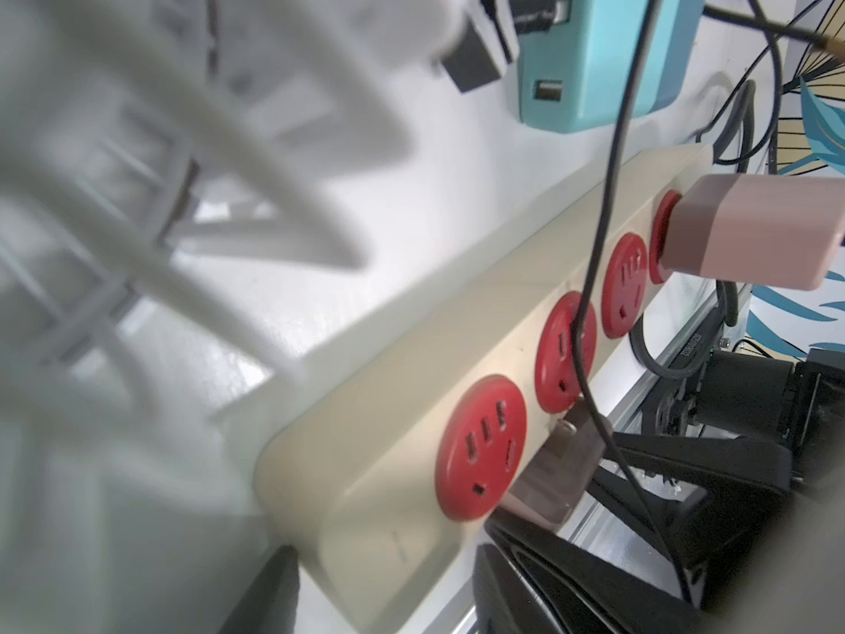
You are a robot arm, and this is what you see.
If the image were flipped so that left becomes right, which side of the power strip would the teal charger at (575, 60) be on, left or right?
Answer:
Left
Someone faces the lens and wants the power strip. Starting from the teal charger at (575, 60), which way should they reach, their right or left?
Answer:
Right
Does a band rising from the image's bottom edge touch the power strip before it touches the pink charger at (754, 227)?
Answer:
Yes
